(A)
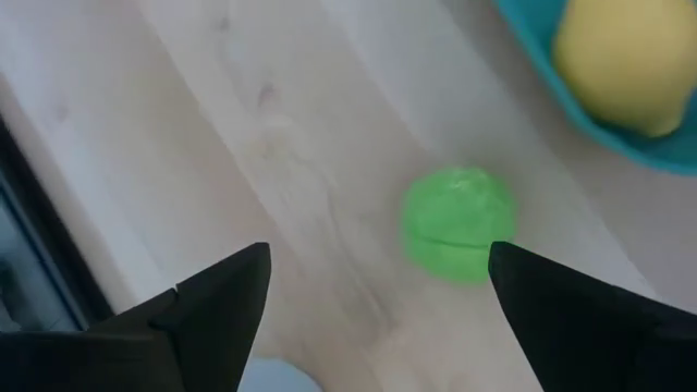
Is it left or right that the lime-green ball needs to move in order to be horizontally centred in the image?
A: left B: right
A
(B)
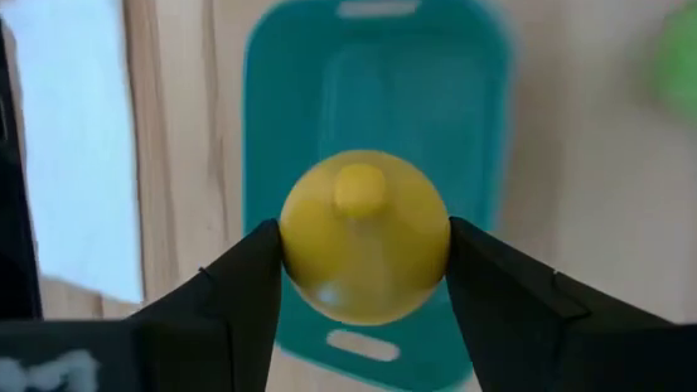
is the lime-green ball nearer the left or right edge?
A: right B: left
A
